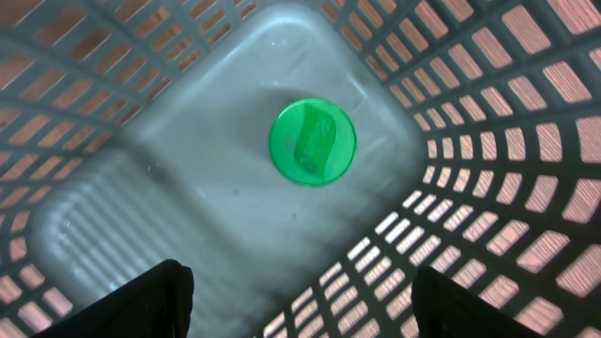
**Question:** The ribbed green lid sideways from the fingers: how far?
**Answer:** 0.8 cm to the right

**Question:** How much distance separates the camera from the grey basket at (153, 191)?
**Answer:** 29.9 cm

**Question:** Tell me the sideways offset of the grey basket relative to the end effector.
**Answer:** 14.5 cm to the left

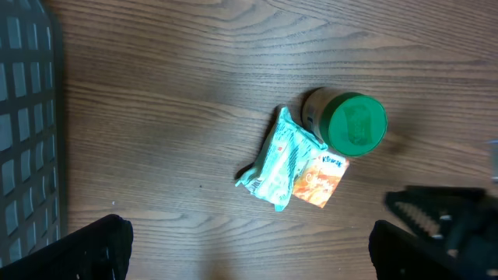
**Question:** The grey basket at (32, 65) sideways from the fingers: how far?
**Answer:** 18.2 cm to the left

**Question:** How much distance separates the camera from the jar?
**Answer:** 25.4 cm

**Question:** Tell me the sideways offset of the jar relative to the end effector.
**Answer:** 9.6 cm to the right

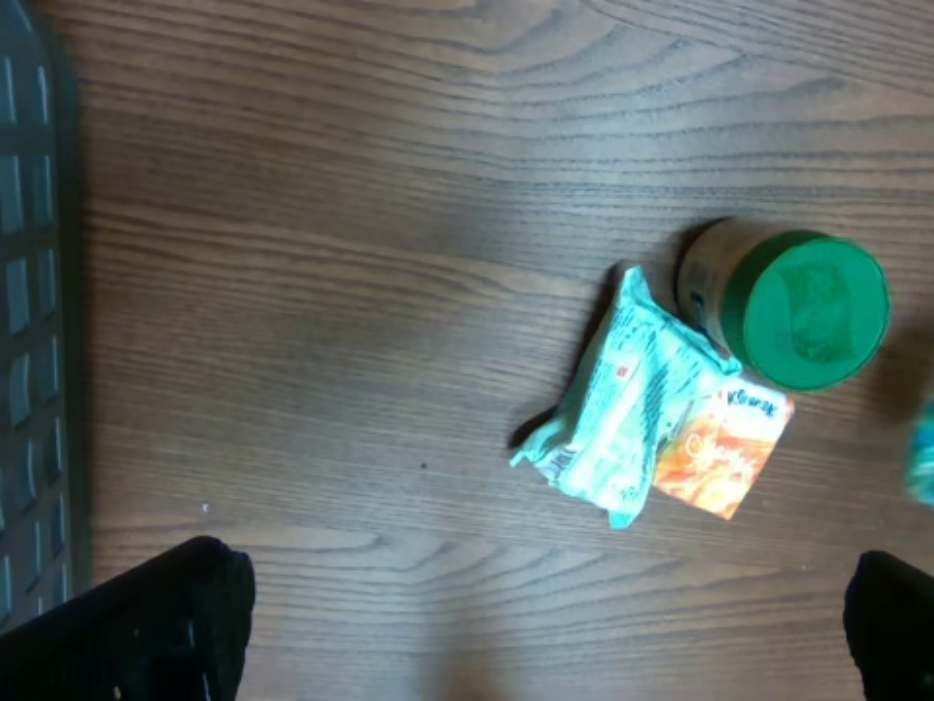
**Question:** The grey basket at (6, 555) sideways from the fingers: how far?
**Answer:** 20.1 cm to the left

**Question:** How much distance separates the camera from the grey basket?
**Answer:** 23.4 cm

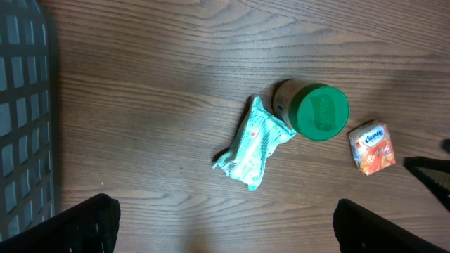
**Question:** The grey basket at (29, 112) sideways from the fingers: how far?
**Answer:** 18.8 cm to the left

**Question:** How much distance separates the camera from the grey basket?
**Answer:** 21.7 cm

